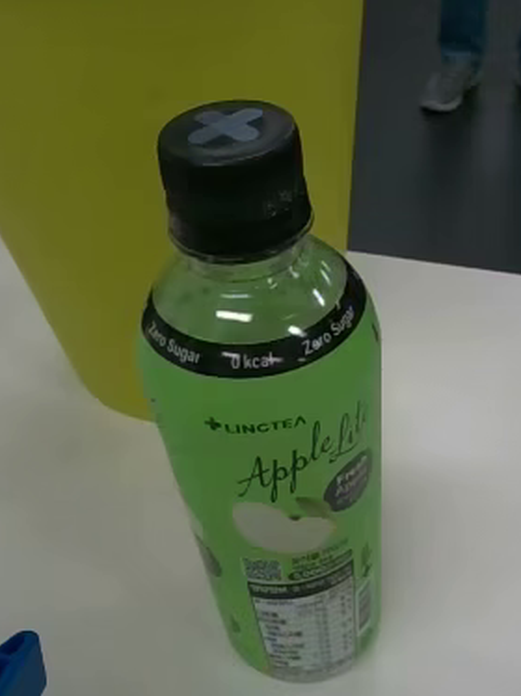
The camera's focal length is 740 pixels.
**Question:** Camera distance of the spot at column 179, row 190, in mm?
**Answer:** 154

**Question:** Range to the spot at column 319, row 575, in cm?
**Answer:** 21.6

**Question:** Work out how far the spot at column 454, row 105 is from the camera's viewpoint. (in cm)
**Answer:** 219.4

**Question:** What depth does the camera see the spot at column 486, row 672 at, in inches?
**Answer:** 10.3

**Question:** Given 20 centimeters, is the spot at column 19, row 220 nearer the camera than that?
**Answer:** no

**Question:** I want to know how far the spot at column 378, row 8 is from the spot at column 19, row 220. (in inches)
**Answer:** 113.3

